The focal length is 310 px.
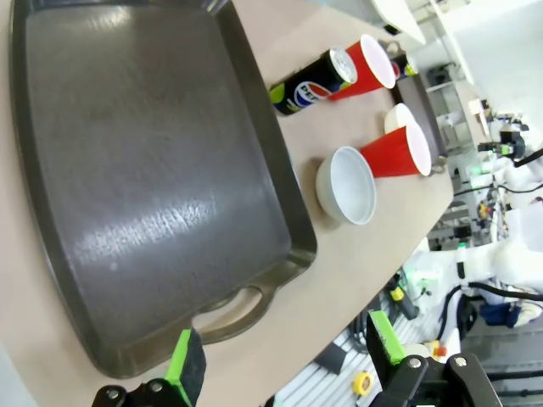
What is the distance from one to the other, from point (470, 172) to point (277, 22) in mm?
2685

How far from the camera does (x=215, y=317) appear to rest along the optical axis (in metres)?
0.313

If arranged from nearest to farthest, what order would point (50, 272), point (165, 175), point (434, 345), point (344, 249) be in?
point (50, 272)
point (165, 175)
point (344, 249)
point (434, 345)

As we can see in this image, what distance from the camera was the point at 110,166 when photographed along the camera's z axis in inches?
10.07

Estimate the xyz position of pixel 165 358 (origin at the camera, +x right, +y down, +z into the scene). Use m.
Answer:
(-0.092, 0.136, 0.250)

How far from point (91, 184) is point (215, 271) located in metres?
0.155

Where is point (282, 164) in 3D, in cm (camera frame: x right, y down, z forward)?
(2.1, -5.6, 37.4)

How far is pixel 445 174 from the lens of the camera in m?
0.905

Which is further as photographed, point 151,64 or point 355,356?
point 355,356

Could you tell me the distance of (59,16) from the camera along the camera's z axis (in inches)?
8.57

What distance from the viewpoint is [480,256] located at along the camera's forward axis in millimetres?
810

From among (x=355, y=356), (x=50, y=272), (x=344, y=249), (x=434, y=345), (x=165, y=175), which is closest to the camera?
(x=50, y=272)

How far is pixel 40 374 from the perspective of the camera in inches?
7.11

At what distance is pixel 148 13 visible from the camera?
0.964ft

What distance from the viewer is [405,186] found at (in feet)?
2.162

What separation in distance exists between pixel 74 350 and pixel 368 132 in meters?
0.595

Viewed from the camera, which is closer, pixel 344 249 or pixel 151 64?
pixel 151 64

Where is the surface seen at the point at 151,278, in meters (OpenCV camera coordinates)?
(-0.106, 0.064, 0.270)

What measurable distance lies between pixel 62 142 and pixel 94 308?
0.146m

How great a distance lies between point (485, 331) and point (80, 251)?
190.33 inches

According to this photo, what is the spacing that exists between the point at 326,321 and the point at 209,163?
27.7cm

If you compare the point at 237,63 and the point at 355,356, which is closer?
the point at 237,63

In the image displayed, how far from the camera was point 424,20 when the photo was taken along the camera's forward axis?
350.6 centimetres
